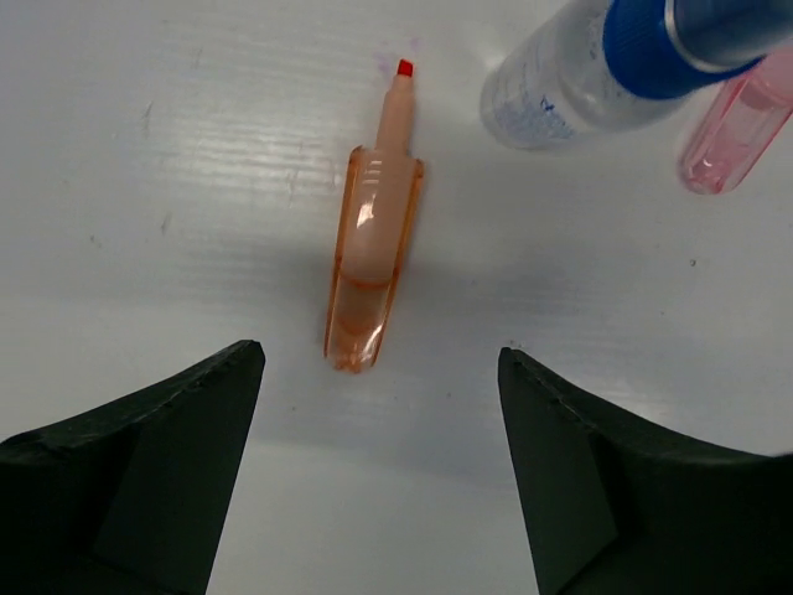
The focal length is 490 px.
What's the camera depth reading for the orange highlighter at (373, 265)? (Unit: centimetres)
17.7 cm
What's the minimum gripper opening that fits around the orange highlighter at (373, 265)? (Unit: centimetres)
2.6 cm
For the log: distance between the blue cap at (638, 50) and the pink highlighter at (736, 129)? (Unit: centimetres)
12.4 cm
